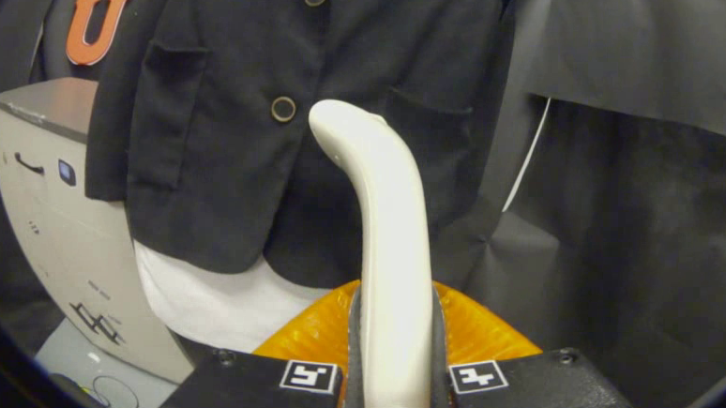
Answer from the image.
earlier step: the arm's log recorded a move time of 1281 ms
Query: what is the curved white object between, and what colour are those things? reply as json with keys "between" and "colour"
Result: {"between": "the gripper's fingers", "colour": "orange"}
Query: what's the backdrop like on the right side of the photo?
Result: it's covered with plain black sheet material.
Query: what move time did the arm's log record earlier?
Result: 1281 ms
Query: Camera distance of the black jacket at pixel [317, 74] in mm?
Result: 248 mm
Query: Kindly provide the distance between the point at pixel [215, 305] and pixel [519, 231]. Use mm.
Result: 841 mm
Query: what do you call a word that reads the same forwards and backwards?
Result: a palindrome
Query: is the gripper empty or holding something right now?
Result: holding something
